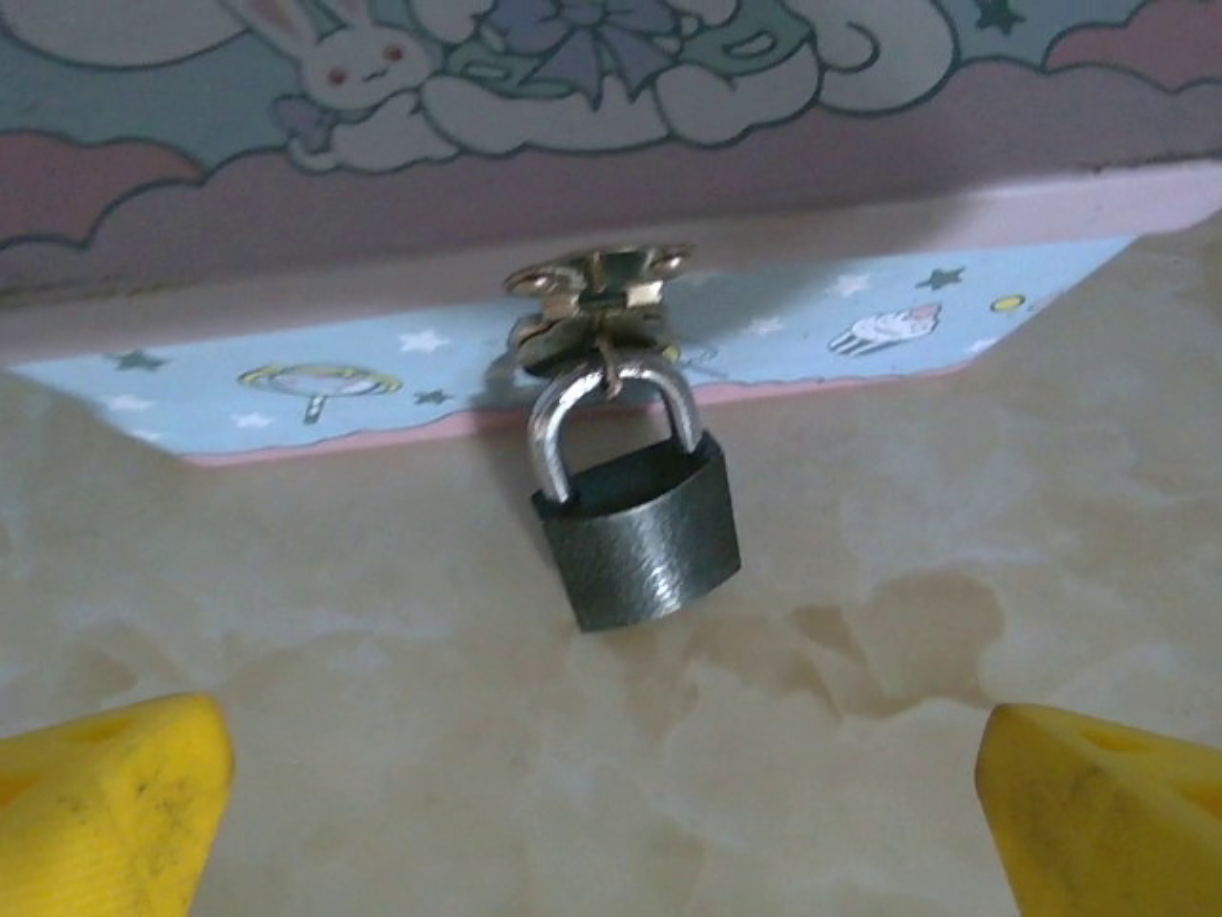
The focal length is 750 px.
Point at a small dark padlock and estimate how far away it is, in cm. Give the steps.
Location: (640, 526)
Edges: (541, 520), (722, 452)
Size in pixels = sqrt((722 - 541)^2 + (520 - 452)^2) = 193 px
Real size: about 3.1 cm
Distance from the camera = focal length * real size / size in pixels = 750 * 3.1 / 193 = 12.0 cm
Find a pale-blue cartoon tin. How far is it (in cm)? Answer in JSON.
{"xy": [575, 115], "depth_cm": 8.0}
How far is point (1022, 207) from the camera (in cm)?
8.4
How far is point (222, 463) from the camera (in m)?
0.145
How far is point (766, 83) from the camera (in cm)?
8.1
